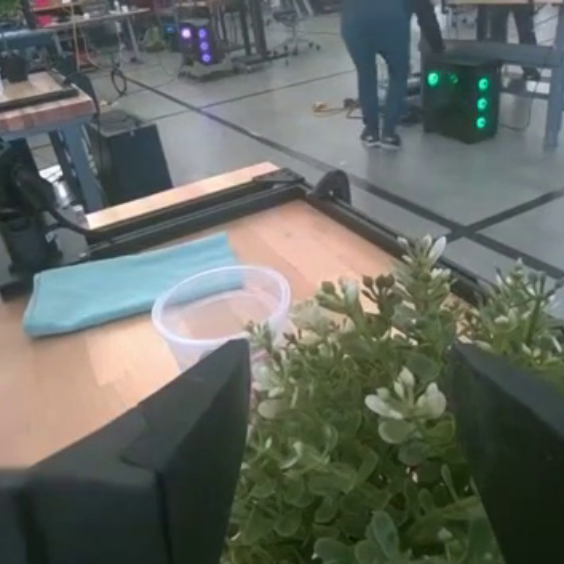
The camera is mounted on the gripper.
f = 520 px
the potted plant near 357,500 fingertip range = 38 mm
